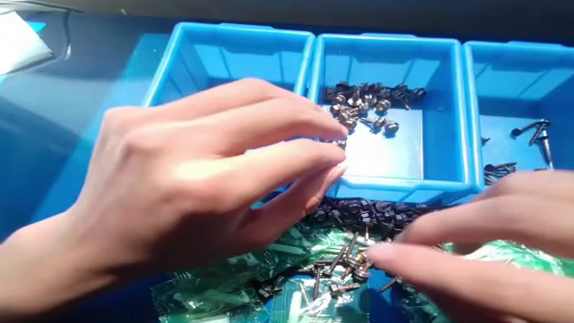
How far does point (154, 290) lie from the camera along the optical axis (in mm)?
153

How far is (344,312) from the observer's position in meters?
0.141

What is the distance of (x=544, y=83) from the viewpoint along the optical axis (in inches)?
8.74

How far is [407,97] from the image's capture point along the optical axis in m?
0.237

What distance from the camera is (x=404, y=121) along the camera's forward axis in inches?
8.91

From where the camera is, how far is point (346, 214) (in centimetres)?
17.7

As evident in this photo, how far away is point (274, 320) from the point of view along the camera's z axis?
141 mm

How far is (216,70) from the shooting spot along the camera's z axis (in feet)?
0.858
